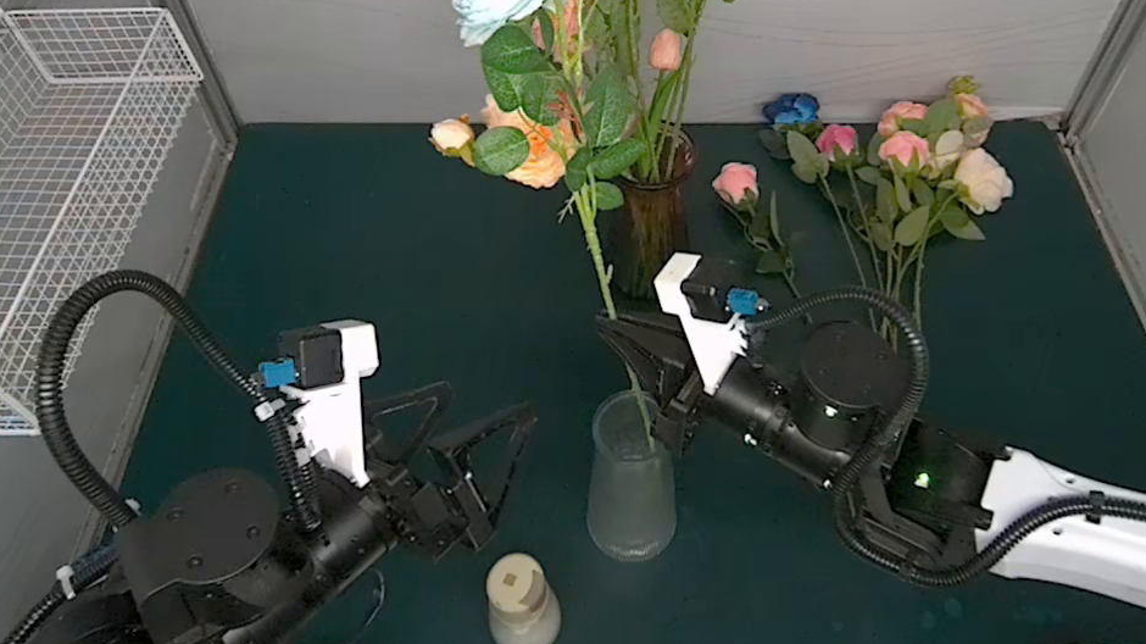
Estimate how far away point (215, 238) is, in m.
1.142
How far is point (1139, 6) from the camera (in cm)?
110.9
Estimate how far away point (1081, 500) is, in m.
0.510
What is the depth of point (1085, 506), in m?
0.499
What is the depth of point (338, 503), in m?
0.509
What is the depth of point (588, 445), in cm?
73.5
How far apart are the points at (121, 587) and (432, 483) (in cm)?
16.6
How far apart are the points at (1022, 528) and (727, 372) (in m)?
0.196
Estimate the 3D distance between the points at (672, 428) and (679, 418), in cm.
0.8
